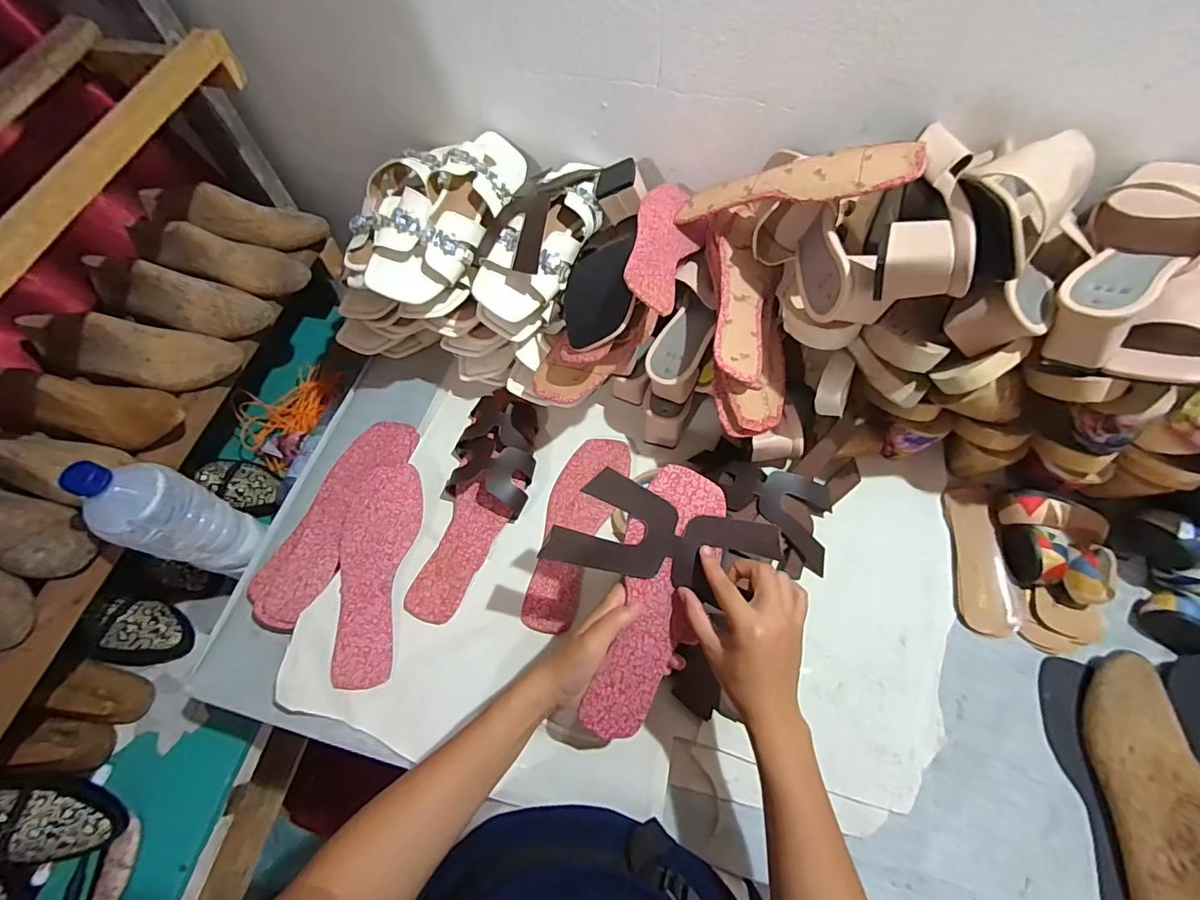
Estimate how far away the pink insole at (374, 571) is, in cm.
56.9
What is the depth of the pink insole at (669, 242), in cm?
54.0
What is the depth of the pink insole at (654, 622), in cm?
44.3
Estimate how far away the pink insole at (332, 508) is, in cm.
59.9
